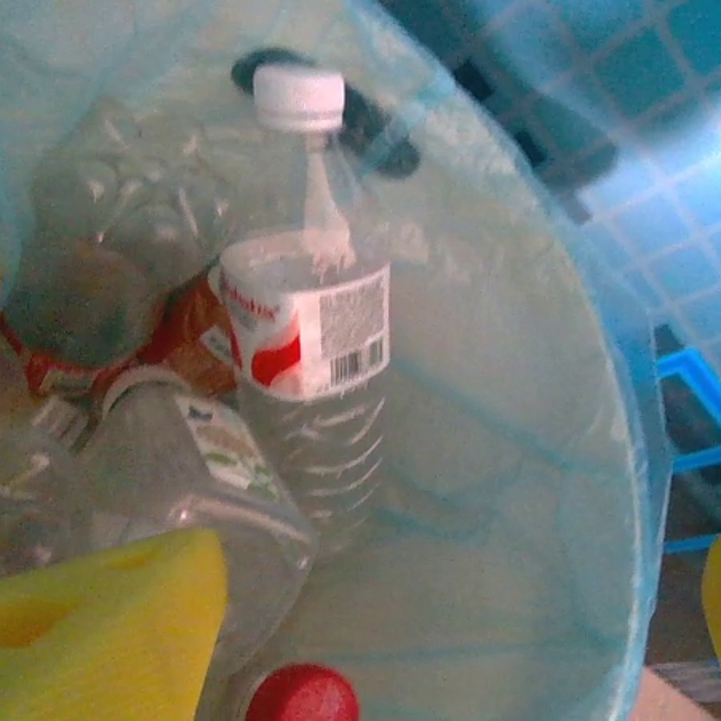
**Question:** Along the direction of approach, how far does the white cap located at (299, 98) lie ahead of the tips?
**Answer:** 14.7 cm

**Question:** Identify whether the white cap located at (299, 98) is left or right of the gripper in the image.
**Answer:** left

